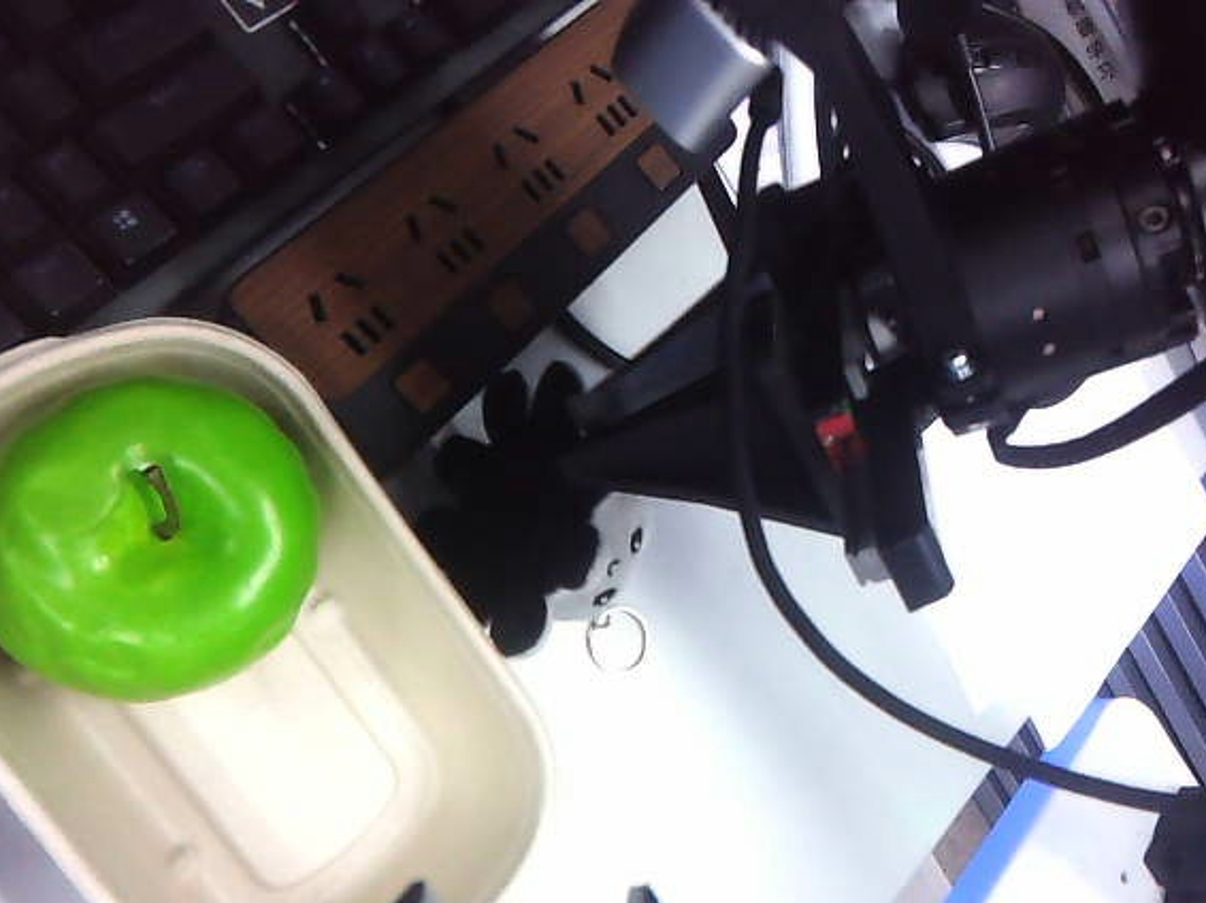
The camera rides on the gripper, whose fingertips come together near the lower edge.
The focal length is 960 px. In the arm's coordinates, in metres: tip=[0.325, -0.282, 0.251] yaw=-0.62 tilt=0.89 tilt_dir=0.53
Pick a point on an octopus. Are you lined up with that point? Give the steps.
Octopus: pixel (523, 533)
Spot straight below the gripper: (245, 826)
Error right in the image ≈ 0.063 m
Error up in the image ≈ 0.087 m
Image right, in the arm's axes = (cos(yaw), sin(yaw)) = (cos(-0.62), sin(-0.62)) = (0.814, -0.581)
Image up, in the arm's axes = (-sin(yaw), cos(yaw)) = (0.581, 0.814)
Move = error right * image right + error up * image up = 0.063 * (0.814, -0.581) + 0.087 * (0.581, 0.814) = (0.102, 0.034) m
Goal = tip + move = (0.325, -0.282) + (0.102, 0.034) = (0.427, -0.248) m
Distance to move = sqrt(0.102^2 + 0.034^2) = 0.108 m
Lined up (within 0.02 m)? 0.108 >= 0.02, so no
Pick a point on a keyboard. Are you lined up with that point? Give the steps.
Keyboard: pixel (96, 152)
Spot straight below the gripper: (245, 826)
Error right in the image ≈ -0.064 m
Error up in the image ≈ 0.168 m
Image right, in the arm's axes = (cos(yaw), sin(yaw)) = (cos(-0.62), sin(-0.62)) = (0.814, -0.581)
Image up, in the arm's axes = (-sin(yaw), cos(yaw)) = (0.581, 0.814)
Move = error right * image right + error up * image up = -0.064 * (0.814, -0.581) + 0.168 * (0.581, 0.814) = (0.046, 0.174) m
Goal = tip + move = (0.325, -0.282) + (0.046, 0.174) = (0.371, -0.108) m
Distance to move = sqrt(0.046^2 + 0.174^2) = 0.180 m
Lined up (within 0.02 m)? 0.180 >= 0.02, so no
